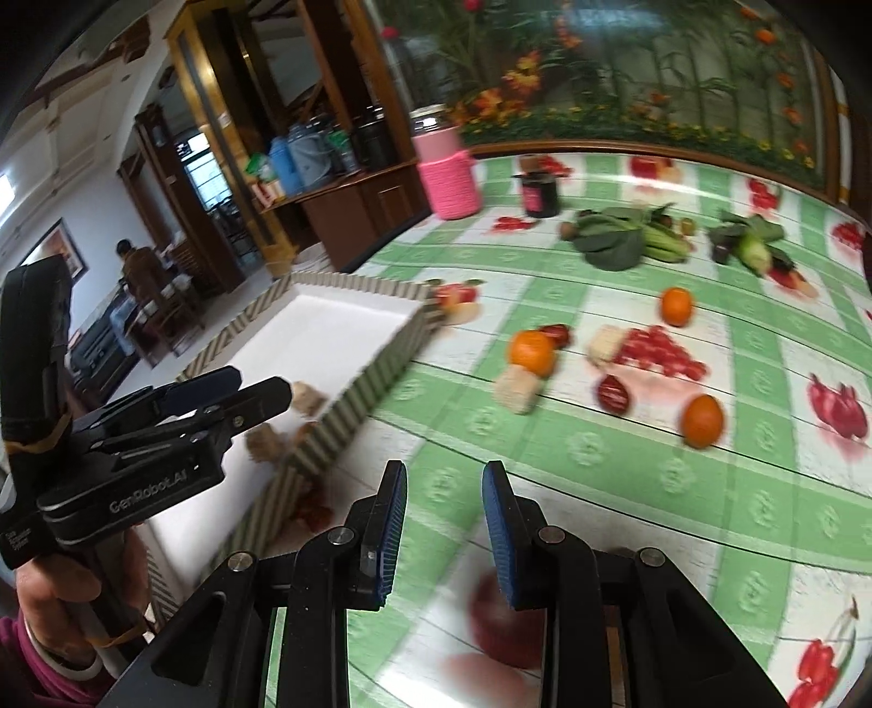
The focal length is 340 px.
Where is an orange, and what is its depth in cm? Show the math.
Position in the image: (531, 350)
Opposite edges: (511, 340), (555, 362)
Size in the image = √((555 - 511)² + (362 - 340)²) = 49 px
Real size ≈ 3.3 cm
Depth = focal length · real size / size in the image = 340 · 3.3 / 49 = 22.9 cm
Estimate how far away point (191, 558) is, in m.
0.185
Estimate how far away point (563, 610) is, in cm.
5.2
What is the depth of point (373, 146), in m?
1.154
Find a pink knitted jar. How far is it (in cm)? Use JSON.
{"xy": [449, 183], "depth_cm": 42.9}
